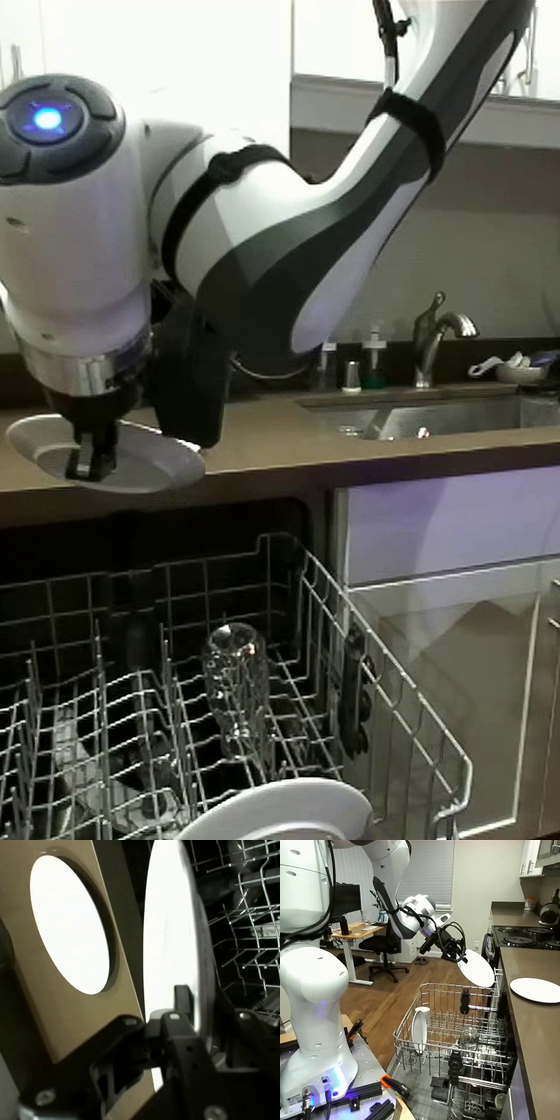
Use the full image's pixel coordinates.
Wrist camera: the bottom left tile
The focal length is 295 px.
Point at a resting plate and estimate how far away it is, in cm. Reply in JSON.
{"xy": [70, 925], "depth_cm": 41.1}
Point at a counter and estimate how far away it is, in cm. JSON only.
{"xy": [78, 1021], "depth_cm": 58.5}
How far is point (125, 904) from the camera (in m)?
0.362
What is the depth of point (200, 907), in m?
0.145
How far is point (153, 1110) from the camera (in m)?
0.080
